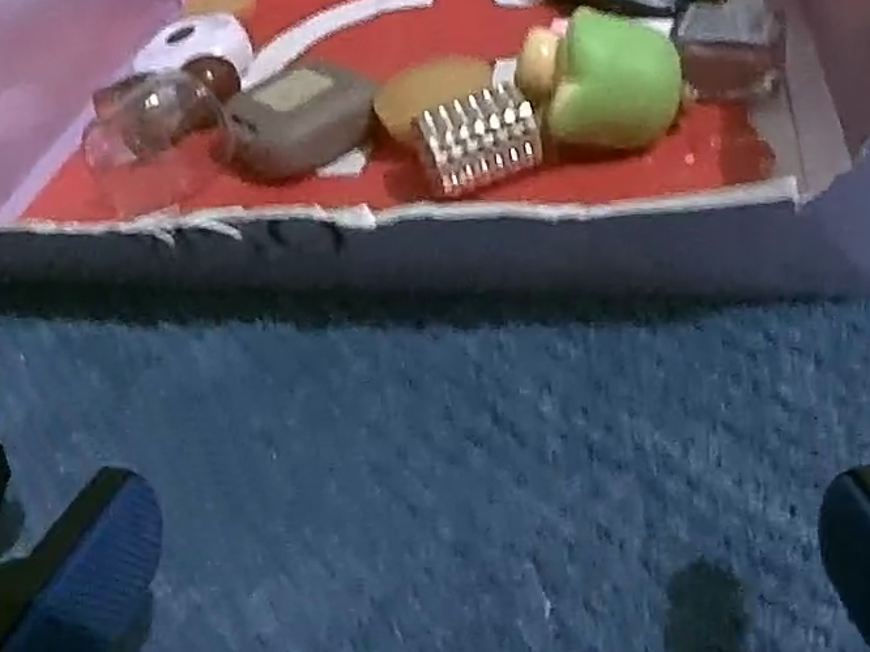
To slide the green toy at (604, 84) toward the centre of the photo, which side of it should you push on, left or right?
right
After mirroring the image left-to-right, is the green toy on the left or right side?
left
